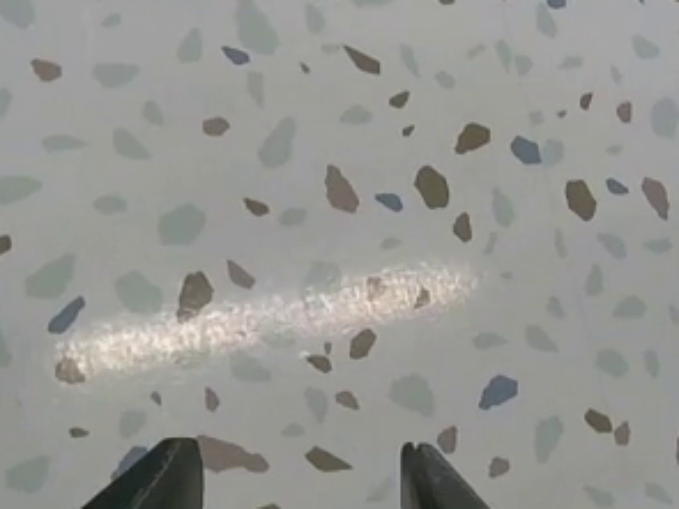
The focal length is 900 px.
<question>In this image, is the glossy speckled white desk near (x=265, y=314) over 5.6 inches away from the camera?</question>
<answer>yes</answer>
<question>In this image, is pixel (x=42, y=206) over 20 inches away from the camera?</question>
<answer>no</answer>
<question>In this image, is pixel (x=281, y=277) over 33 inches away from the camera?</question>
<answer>no</answer>
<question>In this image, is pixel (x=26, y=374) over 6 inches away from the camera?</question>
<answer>yes</answer>
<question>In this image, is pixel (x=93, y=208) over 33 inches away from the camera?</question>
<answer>no</answer>
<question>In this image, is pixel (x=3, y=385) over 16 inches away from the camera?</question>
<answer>no</answer>
